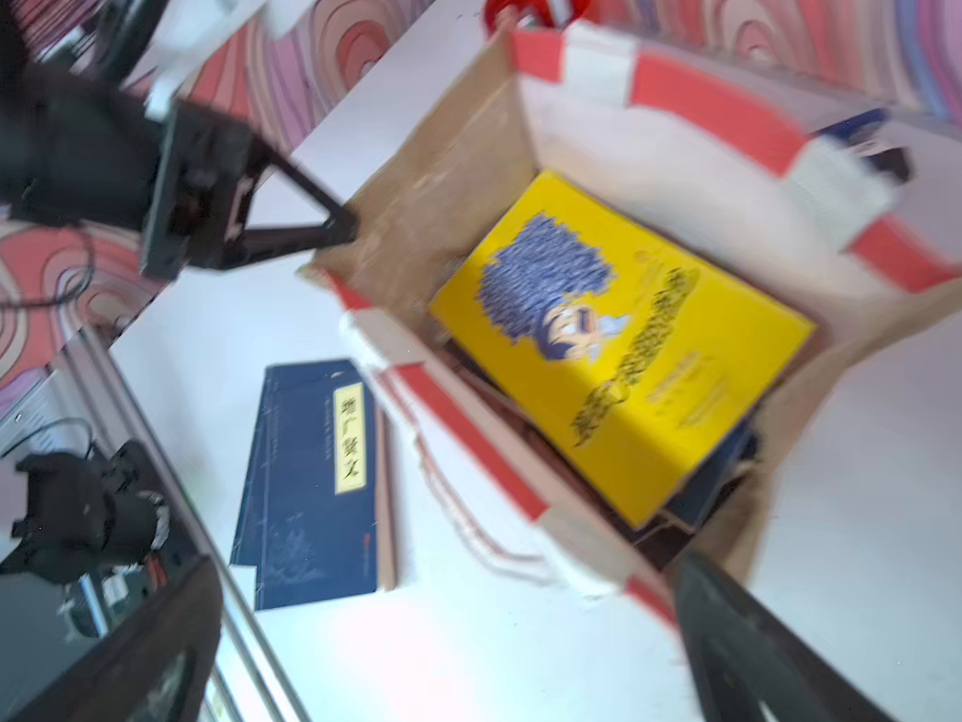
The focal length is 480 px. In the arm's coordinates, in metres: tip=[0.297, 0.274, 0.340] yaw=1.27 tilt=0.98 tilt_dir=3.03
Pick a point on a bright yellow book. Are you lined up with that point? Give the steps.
Bright yellow book: pixel (625, 340)
Where the gripper would land if it went straight down: (561, 582)
Offset right in the picture ≈ 0.062 m
Offset up in the picture ≈ 0.131 m
Picture right, in the arm's axes = (cos(yaw), sin(yaw)) = (cos(1.27), sin(1.27)) = (0.296, 0.955)
Picture up, in the arm's axes = (-sin(yaw), cos(yaw)) = (-0.955, 0.296)
Move = offset right × picture right + offset up × picture up = 0.062 × (0.296, 0.955) + 0.131 × (-0.955, 0.296) = (-0.107, 0.098) m
Target = tip + move = (0.297, 0.274) + (-0.107, 0.098) = (0.190, 0.372) m
Distance to move = √((-0.107)² + 0.098²) = 0.145 m
Lined up (within 0.02 m)? 0.145 ≥ 0.02, so no
